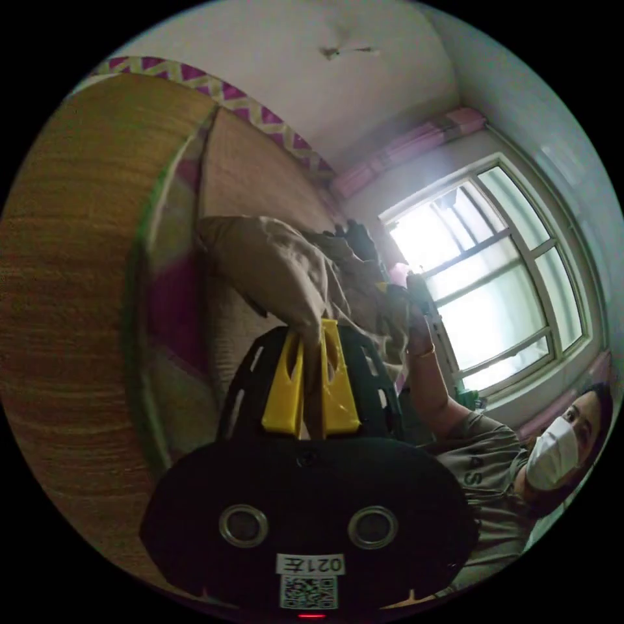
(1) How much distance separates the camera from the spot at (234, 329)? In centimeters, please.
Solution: 23.4 cm, roughly.
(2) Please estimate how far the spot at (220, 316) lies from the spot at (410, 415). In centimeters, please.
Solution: About 202.2 cm apart.
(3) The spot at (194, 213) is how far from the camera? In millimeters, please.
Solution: That's 272 mm.
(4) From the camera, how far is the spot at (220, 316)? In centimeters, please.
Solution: 22.5 cm or so.
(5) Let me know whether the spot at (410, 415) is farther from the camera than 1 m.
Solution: Yep.
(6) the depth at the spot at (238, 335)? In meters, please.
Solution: Its depth is about 0.236 m.
